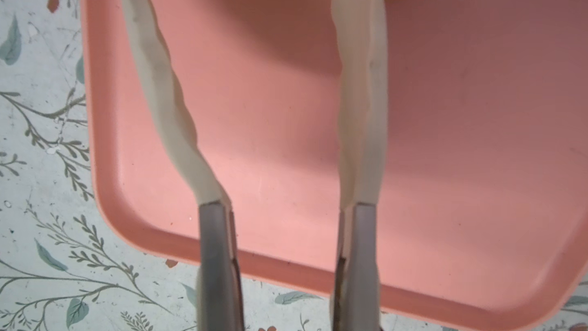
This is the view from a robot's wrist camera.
> Is the pink tray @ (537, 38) beyond where the jaws end up after a 3 centimetres advance along their pointing direction? Return a boolean.
True
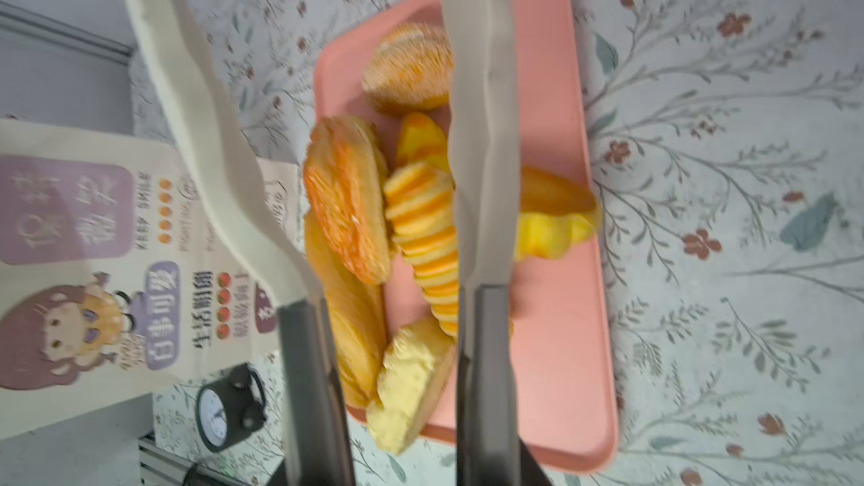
> Is the pink tray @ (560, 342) beyond where the jaws end up after a 8 centimetres advance along their pointing direction? Return a boolean.
True
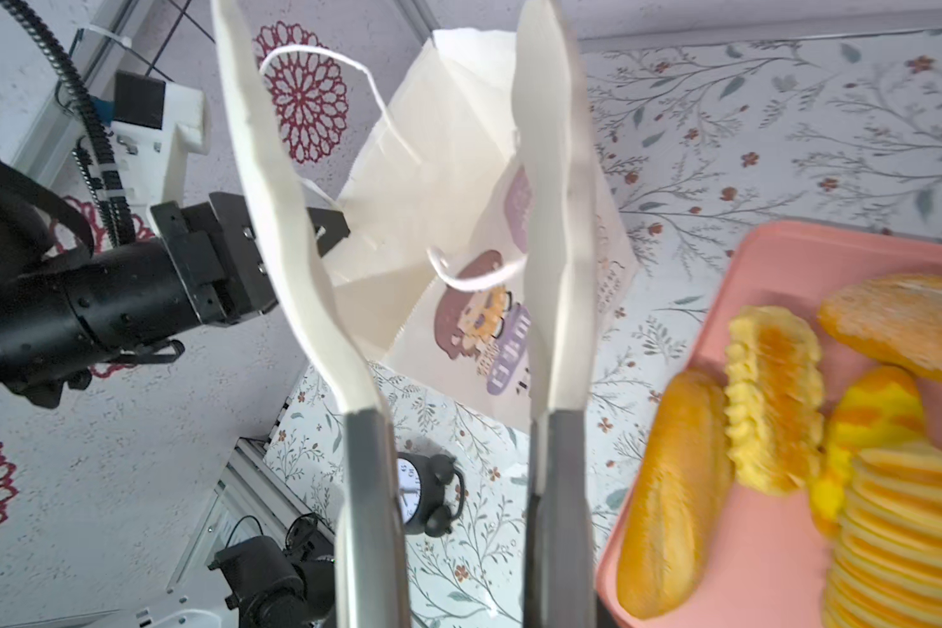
> Is the pastry @ (918, 321) beyond where the jaws end up after a 40 centimetres advance along their pointing direction? Return a boolean.
False
